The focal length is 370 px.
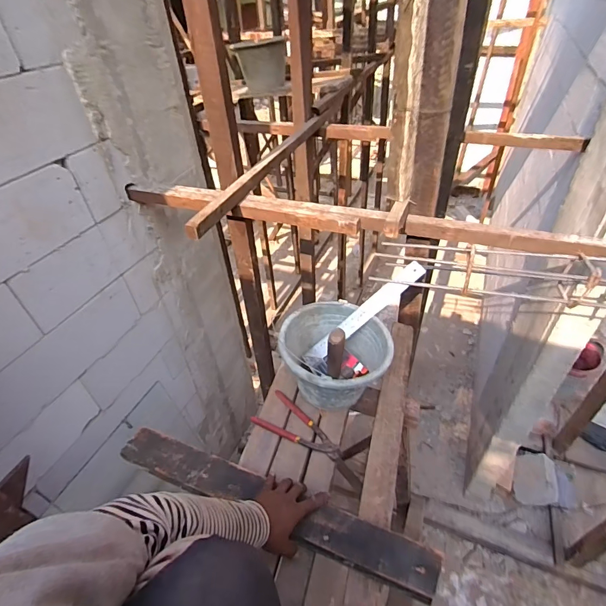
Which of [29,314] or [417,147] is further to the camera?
[29,314]

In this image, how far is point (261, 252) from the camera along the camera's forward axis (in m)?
2.859

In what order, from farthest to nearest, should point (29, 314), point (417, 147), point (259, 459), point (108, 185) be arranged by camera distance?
point (108, 185), point (29, 314), point (417, 147), point (259, 459)

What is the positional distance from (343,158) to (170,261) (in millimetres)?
1249

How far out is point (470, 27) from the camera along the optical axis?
1.146 metres

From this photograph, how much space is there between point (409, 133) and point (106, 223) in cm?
89.9

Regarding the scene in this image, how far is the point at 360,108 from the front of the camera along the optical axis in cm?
250.2

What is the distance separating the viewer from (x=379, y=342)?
0.850m

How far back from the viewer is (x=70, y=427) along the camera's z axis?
1167mm

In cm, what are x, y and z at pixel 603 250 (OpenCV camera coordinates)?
(65.2, -11.4, 80.8)

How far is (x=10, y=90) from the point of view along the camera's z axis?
32.26 inches

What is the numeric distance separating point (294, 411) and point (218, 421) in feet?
4.253

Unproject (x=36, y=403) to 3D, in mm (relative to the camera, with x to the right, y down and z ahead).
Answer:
(-751, 284, 1048)

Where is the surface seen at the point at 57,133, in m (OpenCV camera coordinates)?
(-0.618, -0.428, 0.937)

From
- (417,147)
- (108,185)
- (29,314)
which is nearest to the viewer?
(417,147)

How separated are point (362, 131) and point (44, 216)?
115.5cm

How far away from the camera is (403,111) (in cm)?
79.6

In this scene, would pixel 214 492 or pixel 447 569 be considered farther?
pixel 447 569

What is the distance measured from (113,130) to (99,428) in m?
0.963

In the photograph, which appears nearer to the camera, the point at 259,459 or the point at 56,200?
the point at 259,459

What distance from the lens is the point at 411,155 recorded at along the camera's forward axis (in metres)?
0.864

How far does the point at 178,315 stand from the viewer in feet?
5.015

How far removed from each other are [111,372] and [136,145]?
75.1cm
